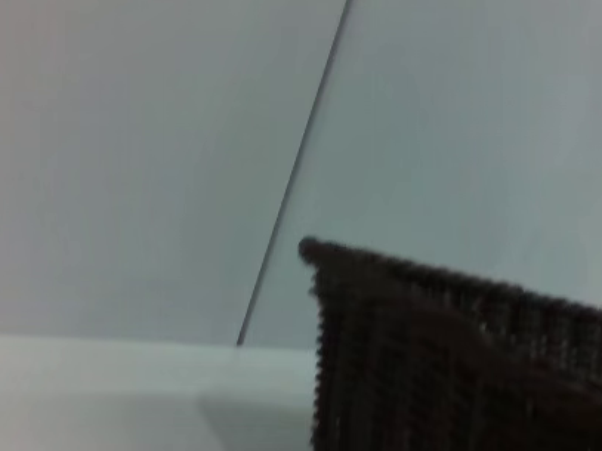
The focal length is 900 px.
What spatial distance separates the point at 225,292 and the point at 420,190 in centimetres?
15.3

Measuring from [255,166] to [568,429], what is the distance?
28.2cm

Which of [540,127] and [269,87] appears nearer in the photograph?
[269,87]

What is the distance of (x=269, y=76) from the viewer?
1.691 feet

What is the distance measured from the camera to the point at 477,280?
49.8cm

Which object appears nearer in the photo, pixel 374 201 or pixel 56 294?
pixel 56 294

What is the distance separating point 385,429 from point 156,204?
198mm

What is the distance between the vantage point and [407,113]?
0.581 m

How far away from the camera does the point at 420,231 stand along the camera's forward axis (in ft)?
2.074

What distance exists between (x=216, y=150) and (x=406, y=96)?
134 millimetres

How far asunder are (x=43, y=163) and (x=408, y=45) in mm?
235

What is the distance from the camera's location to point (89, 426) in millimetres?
422

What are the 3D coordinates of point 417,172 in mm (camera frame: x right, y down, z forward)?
(78, -36, 608)

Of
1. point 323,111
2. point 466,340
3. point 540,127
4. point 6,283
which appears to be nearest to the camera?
point 466,340

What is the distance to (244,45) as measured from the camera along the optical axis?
499 mm

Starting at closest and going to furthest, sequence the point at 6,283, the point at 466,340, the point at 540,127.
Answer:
the point at 466,340 → the point at 6,283 → the point at 540,127

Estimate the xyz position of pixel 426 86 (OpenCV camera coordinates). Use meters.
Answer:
(0.080, -0.088, 0.579)

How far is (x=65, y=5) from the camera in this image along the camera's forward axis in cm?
43.8

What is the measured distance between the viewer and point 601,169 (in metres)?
0.715

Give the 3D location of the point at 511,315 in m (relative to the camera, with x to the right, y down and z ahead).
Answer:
(0.118, 0.051, 0.514)

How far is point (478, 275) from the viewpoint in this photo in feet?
2.251

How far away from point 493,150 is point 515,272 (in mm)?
120

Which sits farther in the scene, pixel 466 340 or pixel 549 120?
pixel 549 120
